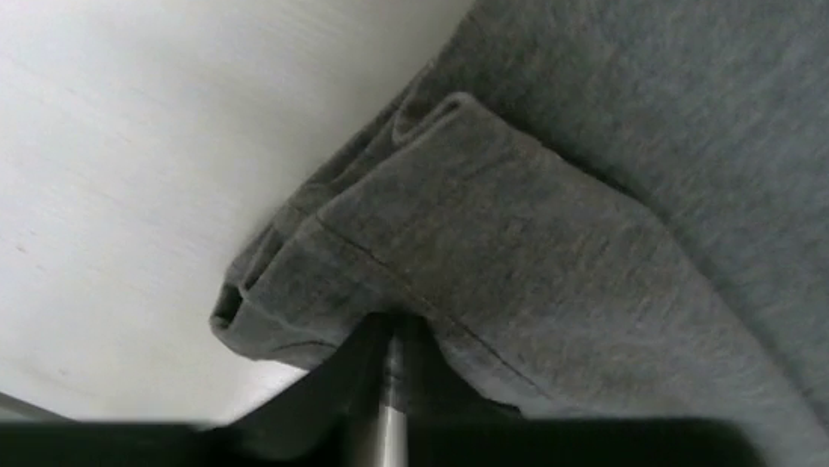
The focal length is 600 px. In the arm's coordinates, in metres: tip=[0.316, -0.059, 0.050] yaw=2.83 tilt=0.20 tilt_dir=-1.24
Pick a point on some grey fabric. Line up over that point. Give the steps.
Grey fabric: at (704, 47)
Where the gripper would land: (401, 294)
Error right in the image ~ 0.062 m
Error up in the image ~ 0.064 m
Image right, in the arm's axes = (cos(yaw), sin(yaw)) = (cos(2.83), sin(2.83)) = (-0.952, 0.307)
Image up, in the arm's axes = (-sin(yaw), cos(yaw)) = (-0.307, -0.952)
Move = error right * image right + error up * image up = 0.062 * (-0.952, 0.307) + 0.064 * (-0.307, -0.952) = (-0.079, -0.042) m
Goal = tip + move = (0.316, -0.059) + (-0.079, -0.042) = (0.237, -0.101) m
Distance to move = sqrt((-0.079)**2 + (-0.042)**2) = 0.089 m
Already lined up (within 0.02 m)? 0.089 >= 0.02, so no
